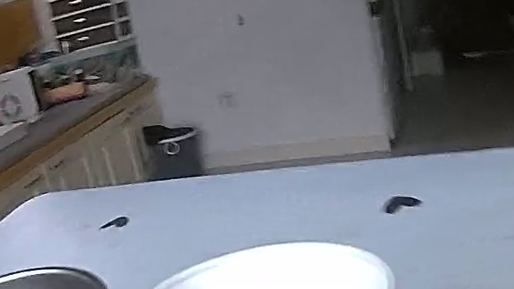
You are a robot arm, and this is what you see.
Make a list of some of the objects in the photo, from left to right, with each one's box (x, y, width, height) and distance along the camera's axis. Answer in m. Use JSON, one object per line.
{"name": "black trash bin", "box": [142, 125, 61, 55], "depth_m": 2.736}
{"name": "white box", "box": [411, 46, 34, 31], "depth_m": 3.896}

